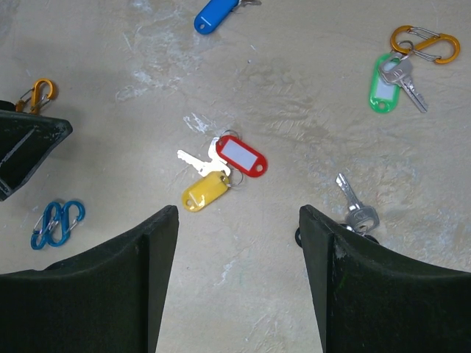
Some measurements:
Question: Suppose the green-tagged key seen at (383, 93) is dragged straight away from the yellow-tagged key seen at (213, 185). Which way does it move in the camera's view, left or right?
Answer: right

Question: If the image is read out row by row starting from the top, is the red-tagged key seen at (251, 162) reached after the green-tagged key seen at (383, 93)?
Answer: yes

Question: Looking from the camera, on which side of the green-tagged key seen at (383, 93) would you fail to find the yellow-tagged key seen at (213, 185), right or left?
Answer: right

